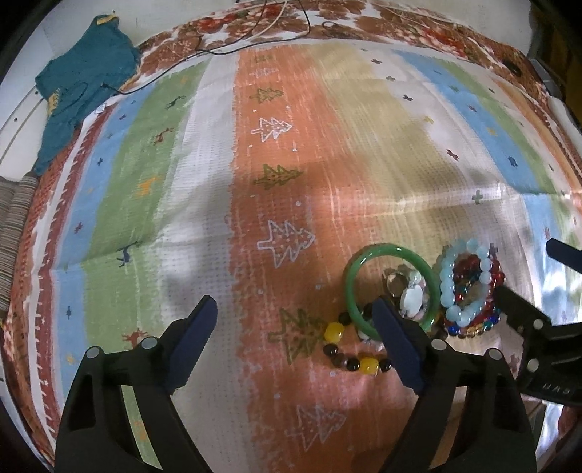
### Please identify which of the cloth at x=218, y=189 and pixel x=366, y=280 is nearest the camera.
pixel x=366, y=280

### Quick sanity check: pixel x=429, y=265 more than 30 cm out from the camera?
no

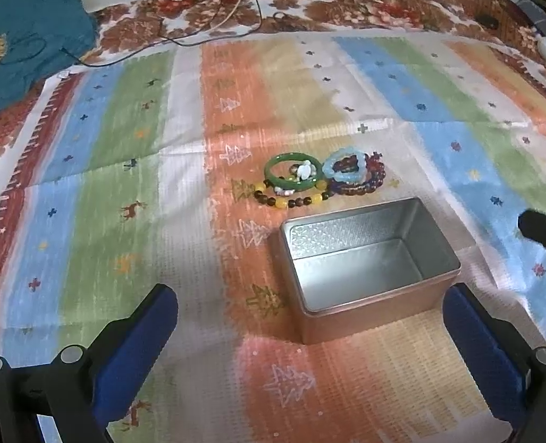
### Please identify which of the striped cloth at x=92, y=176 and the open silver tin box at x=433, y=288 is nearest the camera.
open silver tin box

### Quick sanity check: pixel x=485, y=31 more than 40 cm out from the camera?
yes

